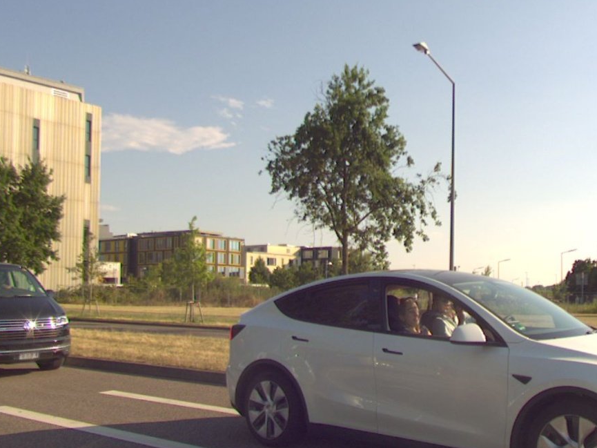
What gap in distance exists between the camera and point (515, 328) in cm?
487

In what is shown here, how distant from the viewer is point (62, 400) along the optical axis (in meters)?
9.37

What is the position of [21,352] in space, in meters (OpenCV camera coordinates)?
(-4.52, 2.06, 11.72)

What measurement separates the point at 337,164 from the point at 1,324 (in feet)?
56.1

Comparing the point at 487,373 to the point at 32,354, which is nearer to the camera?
the point at 487,373

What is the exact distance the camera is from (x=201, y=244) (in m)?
36.3

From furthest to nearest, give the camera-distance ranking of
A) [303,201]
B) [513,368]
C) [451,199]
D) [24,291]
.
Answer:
[303,201] → [451,199] → [24,291] → [513,368]

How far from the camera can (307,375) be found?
234 inches

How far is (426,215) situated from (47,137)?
2610 inches

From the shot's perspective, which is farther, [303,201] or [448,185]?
[303,201]

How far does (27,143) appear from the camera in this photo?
3218 inches

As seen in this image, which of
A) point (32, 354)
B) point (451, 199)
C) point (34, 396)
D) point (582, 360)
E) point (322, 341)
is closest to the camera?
point (582, 360)

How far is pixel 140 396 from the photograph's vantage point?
9597 millimetres

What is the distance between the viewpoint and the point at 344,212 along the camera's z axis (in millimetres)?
28684

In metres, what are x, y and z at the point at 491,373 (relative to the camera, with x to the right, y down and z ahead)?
(1.39, 1.04, 4.76)

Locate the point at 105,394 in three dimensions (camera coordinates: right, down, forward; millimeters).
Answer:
(-2686, 2331, 9836)

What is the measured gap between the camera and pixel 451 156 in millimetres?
25887

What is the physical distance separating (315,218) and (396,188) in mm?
3974

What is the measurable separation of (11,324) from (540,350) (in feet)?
31.5

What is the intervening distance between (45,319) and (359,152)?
17.1 metres

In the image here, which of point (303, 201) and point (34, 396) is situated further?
point (303, 201)

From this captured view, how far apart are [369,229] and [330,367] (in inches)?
966

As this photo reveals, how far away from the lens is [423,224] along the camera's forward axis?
29.0m
